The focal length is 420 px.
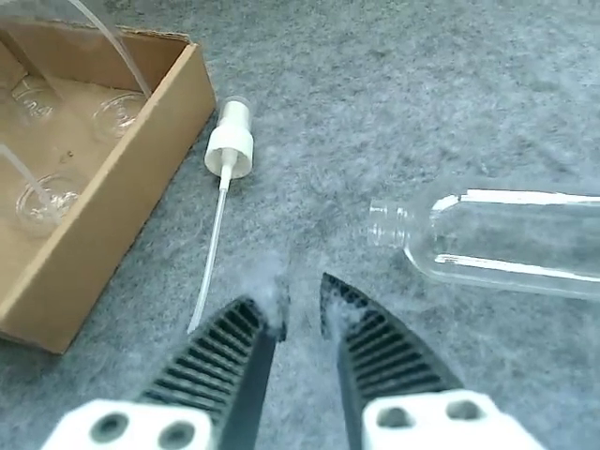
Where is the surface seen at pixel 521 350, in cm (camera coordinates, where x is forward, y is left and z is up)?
(15.8, -8.3, -4.7)

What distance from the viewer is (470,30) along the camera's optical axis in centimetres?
25.2

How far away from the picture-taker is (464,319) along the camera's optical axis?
0.167 m

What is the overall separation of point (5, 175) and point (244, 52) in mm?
156

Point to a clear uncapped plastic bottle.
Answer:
[506, 240]

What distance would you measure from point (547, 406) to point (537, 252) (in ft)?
0.199

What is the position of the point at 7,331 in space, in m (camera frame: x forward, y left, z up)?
(0.148, 0.102, -0.038)

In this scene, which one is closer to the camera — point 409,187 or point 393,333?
point 393,333

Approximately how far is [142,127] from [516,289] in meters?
0.171

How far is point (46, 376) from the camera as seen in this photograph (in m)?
0.176

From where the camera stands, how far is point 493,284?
6.79 inches

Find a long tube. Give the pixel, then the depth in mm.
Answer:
(228, 149), 201 mm

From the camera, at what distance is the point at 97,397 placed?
16.9 centimetres

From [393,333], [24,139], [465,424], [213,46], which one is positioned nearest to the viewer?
[465,424]

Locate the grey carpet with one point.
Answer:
(450, 85)

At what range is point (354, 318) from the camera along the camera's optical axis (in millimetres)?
112

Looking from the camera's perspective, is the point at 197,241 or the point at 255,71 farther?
the point at 255,71

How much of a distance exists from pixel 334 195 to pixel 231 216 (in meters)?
0.051

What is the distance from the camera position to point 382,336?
104 millimetres

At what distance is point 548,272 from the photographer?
0.564 feet
